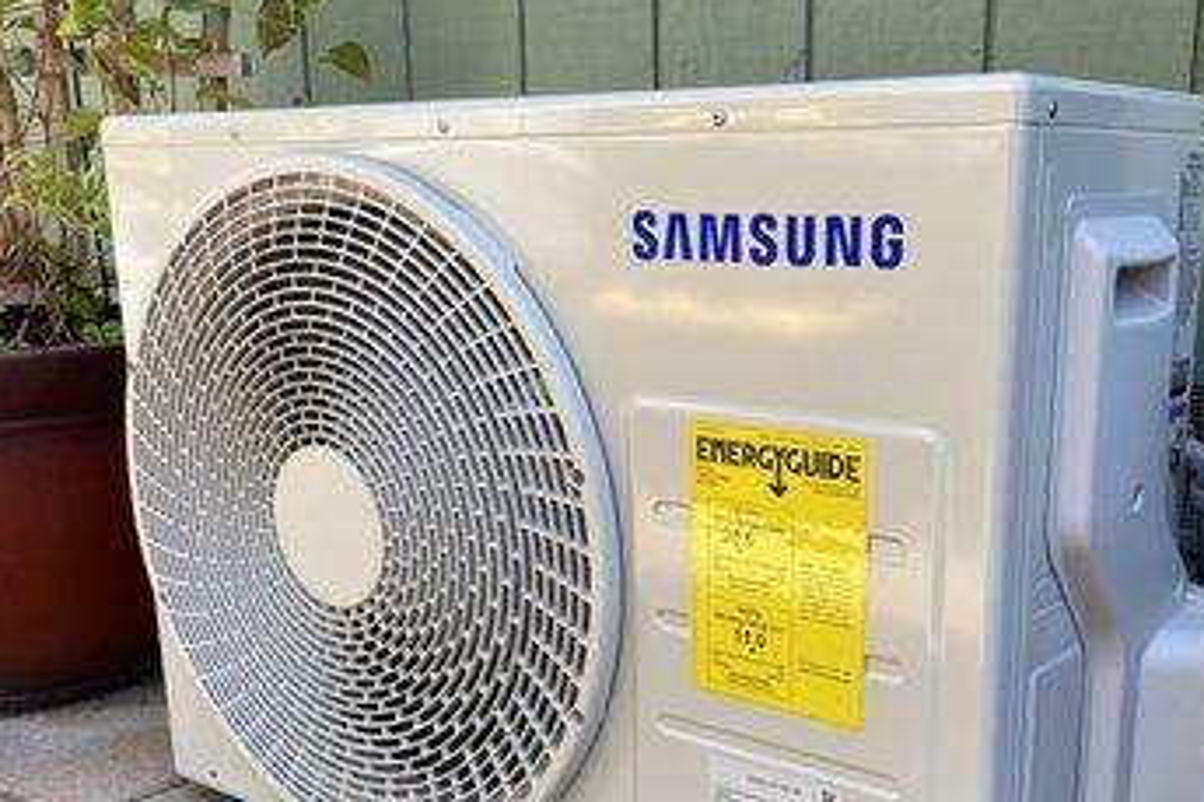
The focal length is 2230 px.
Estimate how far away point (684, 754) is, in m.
1.492
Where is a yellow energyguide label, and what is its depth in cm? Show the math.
Pixel: (778, 569)
Edge pixels: (764, 429), (796, 712)
Size in pixels = sqrt((796 - 764)**2 + (712 - 429)**2) = 285 px
True size ~ 18.0 cm
Depth = focal length * true size / size in pixels = 2230 * 18.0 / 285 = 140.8 cm
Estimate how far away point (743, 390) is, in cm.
139.7
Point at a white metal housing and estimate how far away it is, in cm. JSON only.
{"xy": [673, 362], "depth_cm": 142.1}
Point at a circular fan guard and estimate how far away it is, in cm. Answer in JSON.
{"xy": [439, 478], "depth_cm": 152.3}
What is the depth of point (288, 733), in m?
1.719
